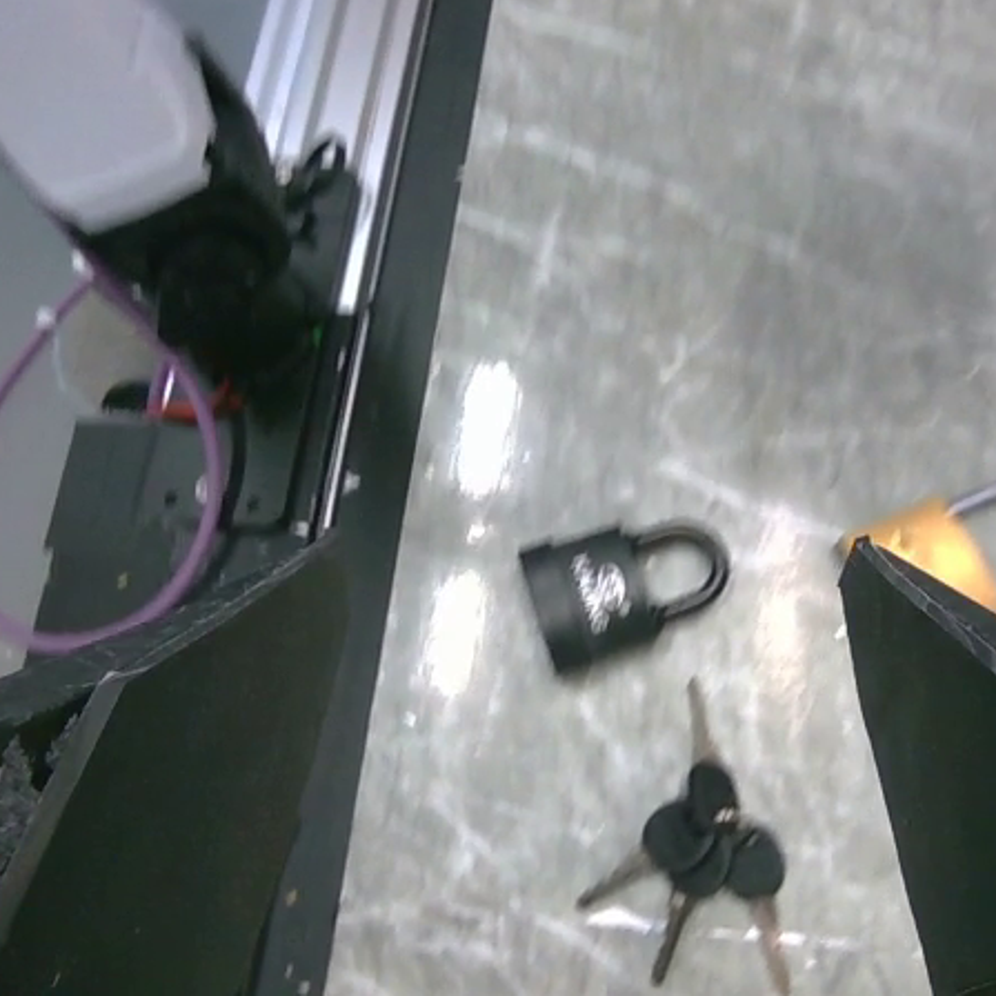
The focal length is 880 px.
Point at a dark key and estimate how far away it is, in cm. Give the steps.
Pixel: (674, 841)
Endpoints: (654, 814), (696, 866)
Span in pixels = √((696 - 654)² + (866 - 814)²) = 67 px
Real span ≈ 2.5 cm
Distance from the camera = focal length × real span / span in pixels = 880 × 2.5 / 67 = 32.8 cm
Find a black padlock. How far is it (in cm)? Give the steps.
Pixel: (590, 594)
Endpoints: (536, 614), (726, 551)
Span in pixels = √((726 - 536)² + (614 - 551)²) = 200 px
Real span ≈ 9.1 cm
Distance from the camera = focal length × real span / span in pixels = 880 × 9.1 / 200 = 40.0 cm
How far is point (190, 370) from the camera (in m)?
0.420
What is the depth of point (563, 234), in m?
0.458
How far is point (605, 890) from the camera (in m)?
0.355
